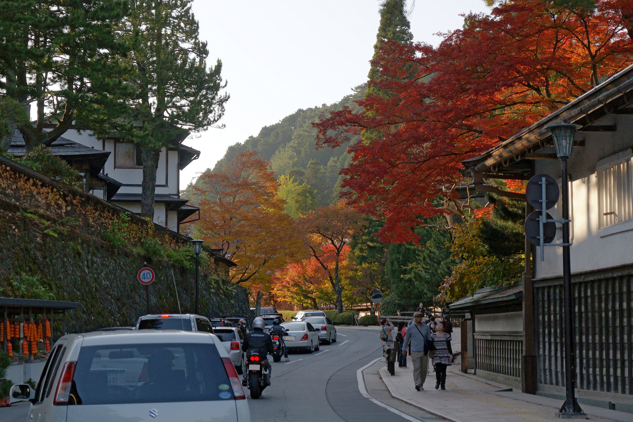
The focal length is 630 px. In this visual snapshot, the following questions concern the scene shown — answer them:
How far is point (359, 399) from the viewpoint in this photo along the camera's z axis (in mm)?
14039

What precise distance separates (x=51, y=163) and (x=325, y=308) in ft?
169

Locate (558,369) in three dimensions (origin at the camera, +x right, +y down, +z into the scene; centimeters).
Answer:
(512, 336, 1335)

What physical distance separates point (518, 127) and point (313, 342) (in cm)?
1882

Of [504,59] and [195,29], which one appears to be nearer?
[504,59]

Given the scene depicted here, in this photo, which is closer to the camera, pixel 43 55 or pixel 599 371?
pixel 599 371

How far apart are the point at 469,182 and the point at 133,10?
21.8 meters

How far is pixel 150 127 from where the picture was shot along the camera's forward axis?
102 ft

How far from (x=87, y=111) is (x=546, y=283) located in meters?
15.1

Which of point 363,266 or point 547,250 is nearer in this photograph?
point 547,250

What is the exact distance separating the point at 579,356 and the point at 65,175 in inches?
751

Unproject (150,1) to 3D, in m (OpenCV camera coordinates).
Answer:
(-9.04, -11.37, 34.25)

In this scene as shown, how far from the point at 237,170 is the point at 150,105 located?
12818 millimetres

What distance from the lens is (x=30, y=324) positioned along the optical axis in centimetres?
1459

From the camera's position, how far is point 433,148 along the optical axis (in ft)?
53.3

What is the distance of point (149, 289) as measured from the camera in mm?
27438

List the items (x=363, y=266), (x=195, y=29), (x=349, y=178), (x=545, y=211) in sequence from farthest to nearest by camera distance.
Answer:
1. (x=363, y=266)
2. (x=195, y=29)
3. (x=349, y=178)
4. (x=545, y=211)

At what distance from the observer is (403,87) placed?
18.0 meters

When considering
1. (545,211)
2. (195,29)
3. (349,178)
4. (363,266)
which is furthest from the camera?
(363,266)

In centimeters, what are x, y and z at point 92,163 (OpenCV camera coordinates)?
(-1093, -230, 3080)

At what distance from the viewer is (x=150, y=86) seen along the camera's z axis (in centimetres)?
3381

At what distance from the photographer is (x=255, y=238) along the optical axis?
42219mm

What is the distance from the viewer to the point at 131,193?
39.4 metres
